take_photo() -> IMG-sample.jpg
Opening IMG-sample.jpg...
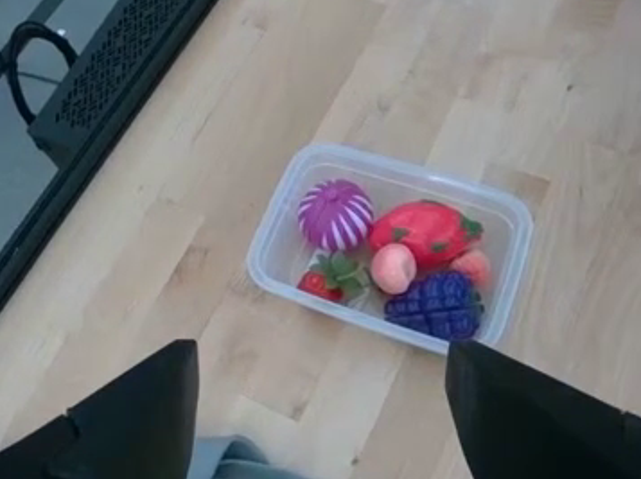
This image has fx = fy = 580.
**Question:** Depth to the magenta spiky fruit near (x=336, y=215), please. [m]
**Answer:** 0.414 m

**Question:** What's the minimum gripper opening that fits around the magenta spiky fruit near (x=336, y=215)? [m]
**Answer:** 0.054 m

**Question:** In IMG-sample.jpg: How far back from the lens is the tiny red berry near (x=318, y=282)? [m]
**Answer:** 0.404 m

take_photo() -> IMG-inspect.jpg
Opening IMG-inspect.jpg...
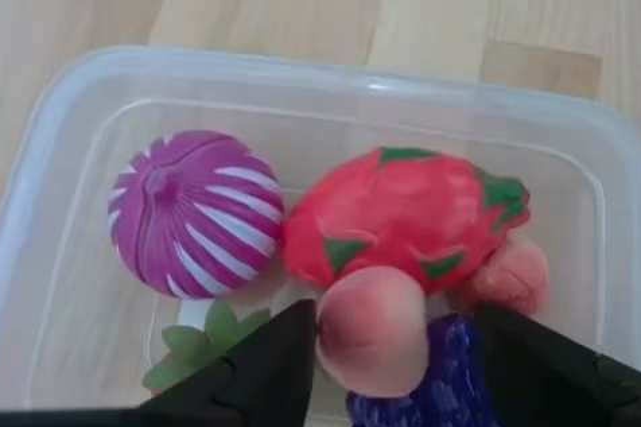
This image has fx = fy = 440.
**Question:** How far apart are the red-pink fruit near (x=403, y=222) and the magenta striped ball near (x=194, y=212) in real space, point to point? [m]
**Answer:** 0.059 m

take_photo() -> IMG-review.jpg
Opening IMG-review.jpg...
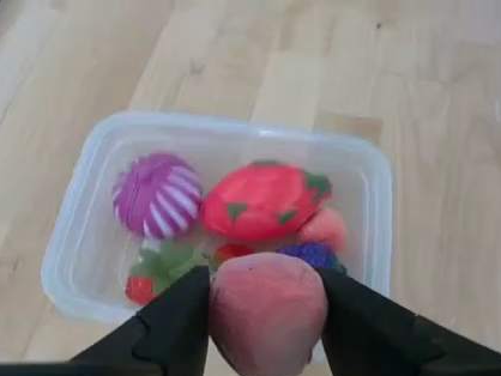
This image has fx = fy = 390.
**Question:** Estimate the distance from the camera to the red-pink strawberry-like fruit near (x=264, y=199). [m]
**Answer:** 0.211 m

